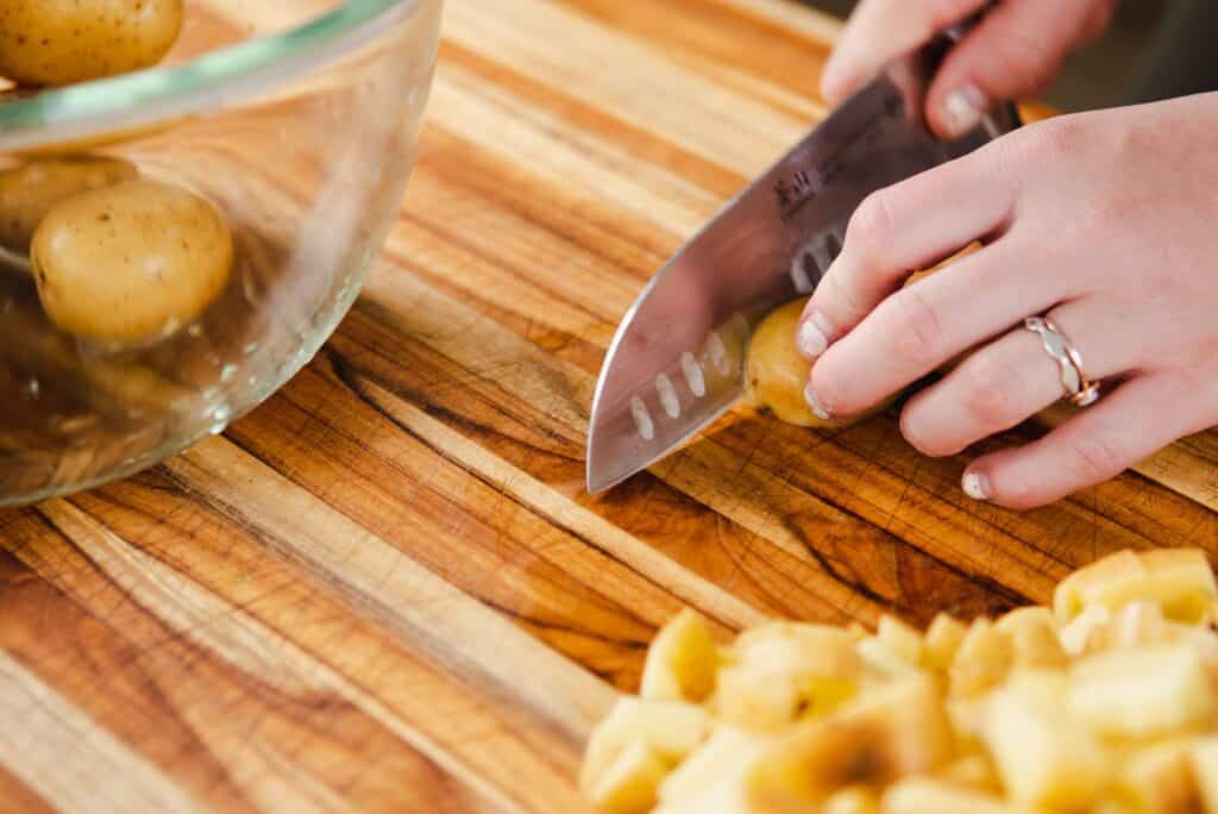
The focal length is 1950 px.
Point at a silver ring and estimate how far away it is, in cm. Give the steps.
Pixel: (1065, 361)
Opposite edges: (1036, 317), (1093, 404)
Apparent size = √((1093 − 1036)² + (404 − 317)²) = 104 px
True size ≈ 2.0 cm
Distance from the camera = focal length × true size ÷ apparent size = 1950 × 2.0 ÷ 104 = 37.5 cm
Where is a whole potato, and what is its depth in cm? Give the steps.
Pixel: (795, 369)
Opposite edges: (753, 394), (979, 248)
Apparent size = √((979 − 753)² + (394 − 248)²) = 269 px
True size ≈ 5.5 cm
Distance from the camera = focal length × true size ÷ apparent size = 1950 × 5.5 ÷ 269 = 39.9 cm
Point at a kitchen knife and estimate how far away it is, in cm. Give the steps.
Pixel: (759, 267)
Opposite edges: (588, 482), (960, 30)
Apparent size = √((960 − 588)² + (482 − 30)²) = 585 px
True size ≈ 12.1 cm
Distance from the camera = focal length × true size ÷ apparent size = 1950 × 12.1 ÷ 585 = 40.3 cm
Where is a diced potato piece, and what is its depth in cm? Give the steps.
Pixel: (788, 674)
Opposite edges: (714, 701), (854, 651)
Apparent size = √((854 − 714)² + (701 − 651)²) = 149 px
True size ≈ 2.4 cm
Distance from the camera = focal length × true size ÷ apparent size = 1950 × 2.4 ÷ 149 = 31.4 cm
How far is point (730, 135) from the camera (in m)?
0.49
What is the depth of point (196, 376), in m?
0.36
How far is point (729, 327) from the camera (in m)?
0.40
